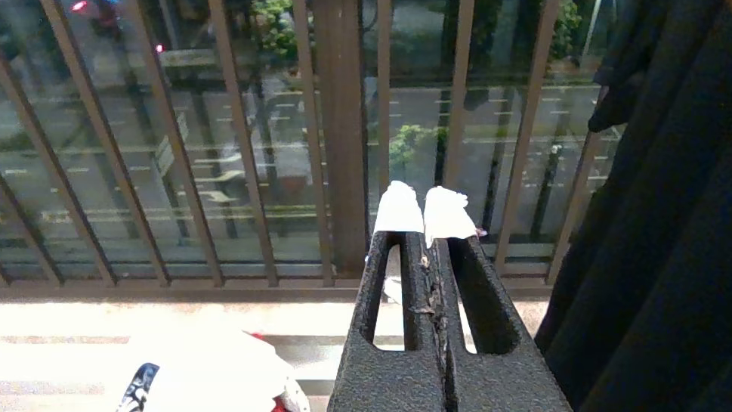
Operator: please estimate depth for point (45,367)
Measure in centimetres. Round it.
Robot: Estimated at 131 centimetres.
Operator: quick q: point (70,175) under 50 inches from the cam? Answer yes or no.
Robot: yes
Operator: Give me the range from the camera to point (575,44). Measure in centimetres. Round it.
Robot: Approximately 79 centimetres.
